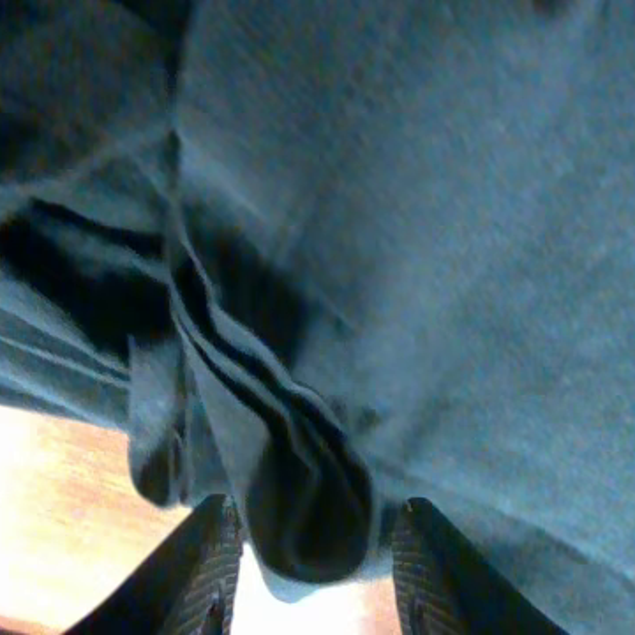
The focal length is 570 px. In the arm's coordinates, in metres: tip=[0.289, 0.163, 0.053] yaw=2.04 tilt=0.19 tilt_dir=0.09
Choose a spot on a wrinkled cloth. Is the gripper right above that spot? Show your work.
Wrinkled cloth: at (267, 265)
Spot straight below the gripper: (328, 359)
Offset right in the image ≈ -0.014 m
Offset up in the image ≈ 0.023 m
Image right, in the arm's axes = (cos(yaw), sin(yaw)) = (cos(2.04), sin(2.04)) = (-0.452, 0.892)
Image up, in the arm's axes = (-sin(yaw), cos(yaw)) = (-0.892, -0.452)
Move = offset right * image right + offset up * image up = -0.014 * (-0.452, 0.892) + 0.023 * (-0.892, -0.452) = (-0.014, -0.023) m
Goal = tip + move = (0.289, 0.163) + (-0.014, -0.023) = (0.275, 0.140) m
Length of the move = sqrt((-0.014)^2 + (-0.023)^2) = 0.027 m
Lined up (within 0.02 m)? 0.027 >= 0.02, so no
